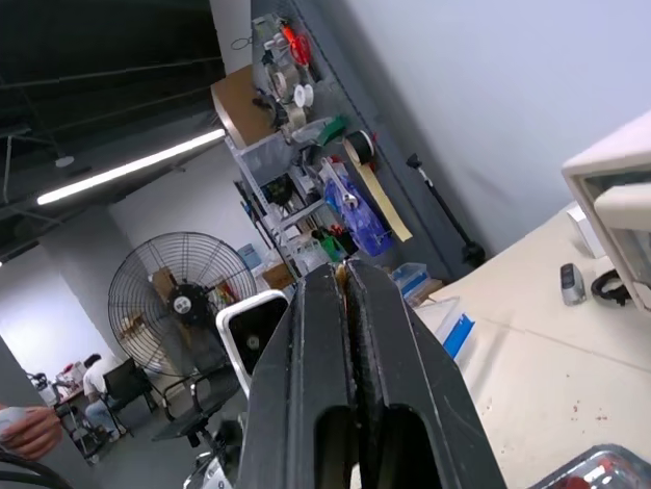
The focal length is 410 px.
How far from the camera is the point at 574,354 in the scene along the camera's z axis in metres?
0.46

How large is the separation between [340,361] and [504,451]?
0.39 m

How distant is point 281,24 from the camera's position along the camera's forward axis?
1.43 metres

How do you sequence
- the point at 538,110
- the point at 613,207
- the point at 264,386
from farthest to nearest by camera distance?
the point at 538,110
the point at 613,207
the point at 264,386

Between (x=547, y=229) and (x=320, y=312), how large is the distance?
90.8 cm

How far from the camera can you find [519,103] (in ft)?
2.92

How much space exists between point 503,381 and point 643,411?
0.15 meters

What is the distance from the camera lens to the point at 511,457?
366mm

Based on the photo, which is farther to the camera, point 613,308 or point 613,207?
point 613,308

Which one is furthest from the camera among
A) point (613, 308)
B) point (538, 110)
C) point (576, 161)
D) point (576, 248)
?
point (538, 110)

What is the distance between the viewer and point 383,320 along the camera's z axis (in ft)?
0.23

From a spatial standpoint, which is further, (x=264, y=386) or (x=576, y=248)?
(x=576, y=248)

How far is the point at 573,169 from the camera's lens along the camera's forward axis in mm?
401

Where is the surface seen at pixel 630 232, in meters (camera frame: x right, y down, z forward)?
(0.289, -0.011, 0.389)

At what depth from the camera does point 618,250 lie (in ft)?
1.34

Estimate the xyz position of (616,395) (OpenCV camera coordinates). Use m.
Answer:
(0.262, 0.136, 0.369)

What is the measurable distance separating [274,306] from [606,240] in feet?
1.15

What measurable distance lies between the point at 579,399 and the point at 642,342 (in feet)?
0.30

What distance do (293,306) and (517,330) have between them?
57.4cm

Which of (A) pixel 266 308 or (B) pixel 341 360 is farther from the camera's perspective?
(A) pixel 266 308

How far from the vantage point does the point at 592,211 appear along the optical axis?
1.329 ft

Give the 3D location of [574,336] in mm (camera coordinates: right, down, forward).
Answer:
(296, 110, 488)

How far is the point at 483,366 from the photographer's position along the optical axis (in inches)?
21.02
